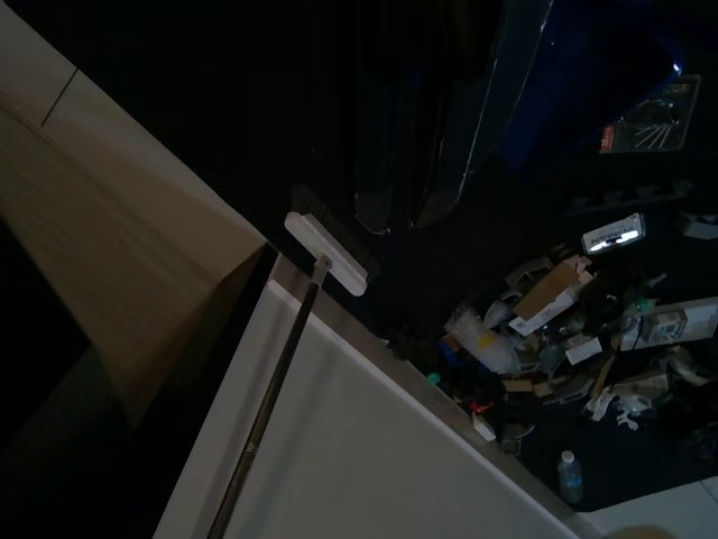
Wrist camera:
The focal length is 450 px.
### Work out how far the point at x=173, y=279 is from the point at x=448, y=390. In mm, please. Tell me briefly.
Around 704mm.

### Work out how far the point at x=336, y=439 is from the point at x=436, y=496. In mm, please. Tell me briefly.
Around 287mm.

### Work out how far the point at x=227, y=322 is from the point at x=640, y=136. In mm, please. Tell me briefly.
Around 744mm.

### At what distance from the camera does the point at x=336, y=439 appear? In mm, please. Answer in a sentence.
It's about 782mm away.

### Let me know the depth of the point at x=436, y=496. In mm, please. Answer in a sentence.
It's 912mm away.

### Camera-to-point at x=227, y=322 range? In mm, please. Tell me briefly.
Roughly 749mm.

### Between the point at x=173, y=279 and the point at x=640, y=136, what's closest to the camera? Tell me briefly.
The point at x=640, y=136, I think.

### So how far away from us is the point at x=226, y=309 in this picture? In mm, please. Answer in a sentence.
I'd estimate 813mm.

